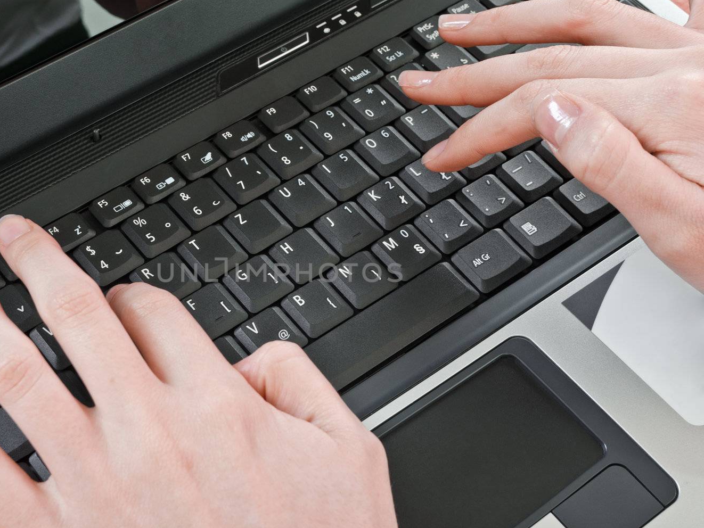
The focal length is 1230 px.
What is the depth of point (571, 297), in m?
0.468
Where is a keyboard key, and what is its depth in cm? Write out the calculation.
Location: (391, 325)
Endpoints: (319, 368), (464, 279)
Size in pixels = √((464 − 319)² + (368 − 279)²) = 170 px
Physical size ≈ 6.3 cm
Depth = focal length × physical size ÷ size in pixels = 1230 × 6.3 ÷ 170 = 45.6 cm
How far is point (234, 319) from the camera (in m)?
0.447
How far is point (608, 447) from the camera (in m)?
0.447
